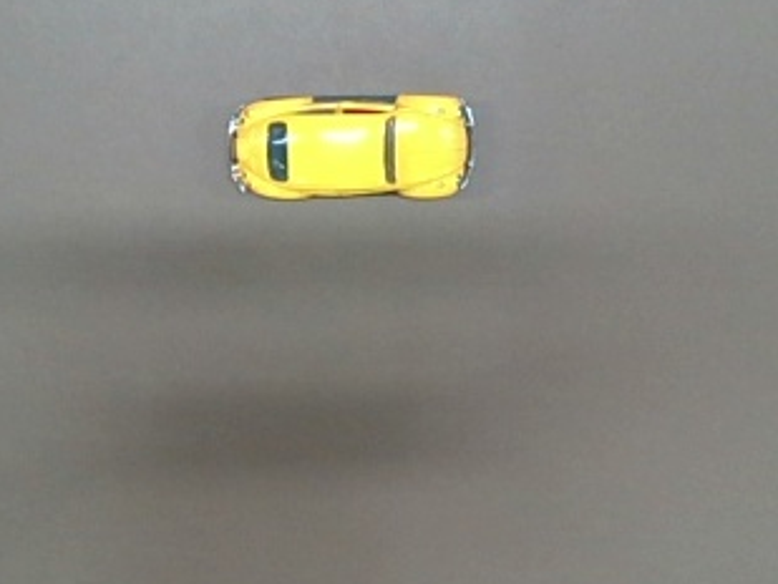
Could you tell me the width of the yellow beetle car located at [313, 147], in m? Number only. 0.044
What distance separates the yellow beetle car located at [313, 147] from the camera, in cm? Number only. 42.2
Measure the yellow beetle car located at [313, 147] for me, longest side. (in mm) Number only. 108
